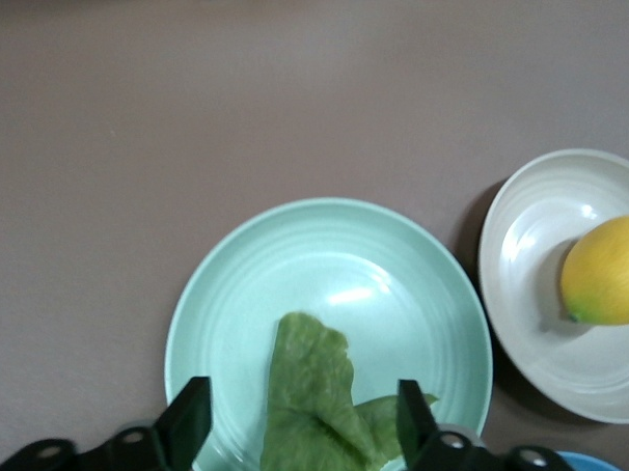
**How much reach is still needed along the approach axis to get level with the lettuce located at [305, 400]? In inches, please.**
2.8 in

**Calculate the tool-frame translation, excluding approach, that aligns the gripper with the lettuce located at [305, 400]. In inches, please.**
0.1 in to the left, then 1.2 in down

